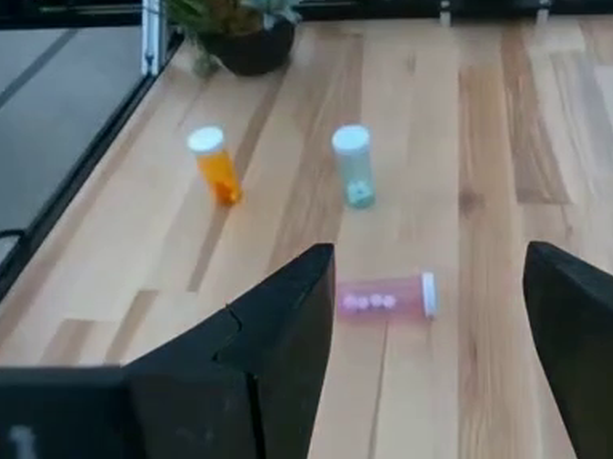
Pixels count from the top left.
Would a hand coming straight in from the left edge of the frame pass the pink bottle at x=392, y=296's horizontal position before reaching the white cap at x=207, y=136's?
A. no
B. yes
A. no
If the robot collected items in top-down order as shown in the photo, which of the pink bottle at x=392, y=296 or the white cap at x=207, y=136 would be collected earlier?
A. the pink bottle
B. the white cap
B. the white cap
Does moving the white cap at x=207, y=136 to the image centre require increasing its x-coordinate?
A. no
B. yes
B. yes
